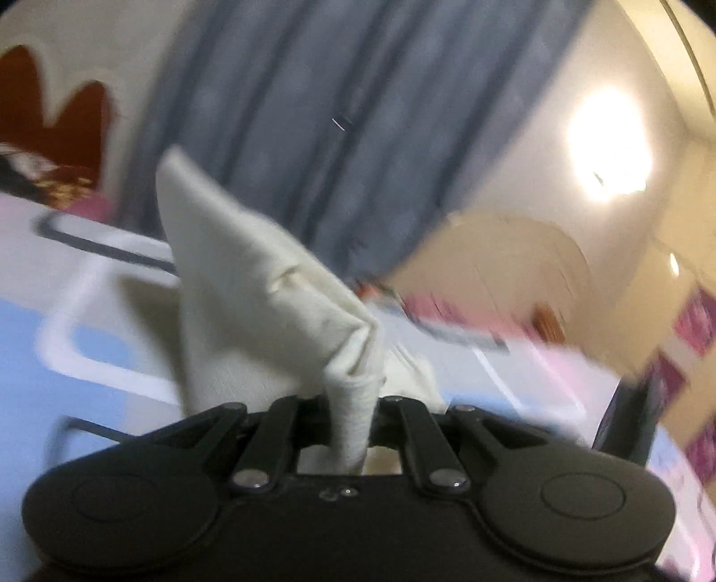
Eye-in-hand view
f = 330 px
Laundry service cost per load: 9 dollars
For this image, determine the depth of the bright lamp at column 609, row 143. Report lengths in meters. Round it.
1.3 metres
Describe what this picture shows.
A black gripper pinches a piece of cream cloth above a patterned blue and white surface, with a grey-blue curtain and a bright light behind it.
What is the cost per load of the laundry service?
9 dollars
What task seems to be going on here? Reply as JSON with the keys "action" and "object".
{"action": "gripping and lifting", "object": "cream cloth"}
camera distance: point column 461, row 393 less than the grey-blue curtain at column 340, row 112? (yes/no)
yes
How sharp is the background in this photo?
Blurry and soft
Does the gap between the lens and point column 532, row 207 exceed 3 metres? (yes/no)
no
